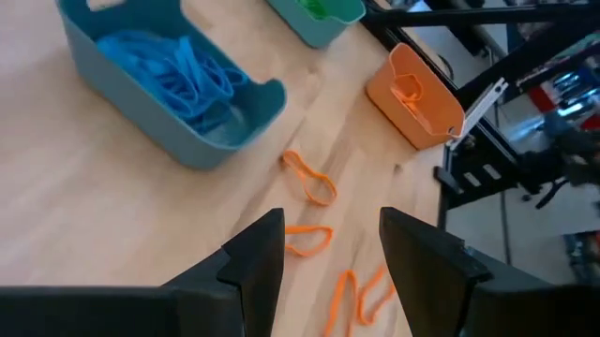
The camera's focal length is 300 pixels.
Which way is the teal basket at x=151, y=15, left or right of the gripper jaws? left
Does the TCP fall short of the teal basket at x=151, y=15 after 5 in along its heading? yes
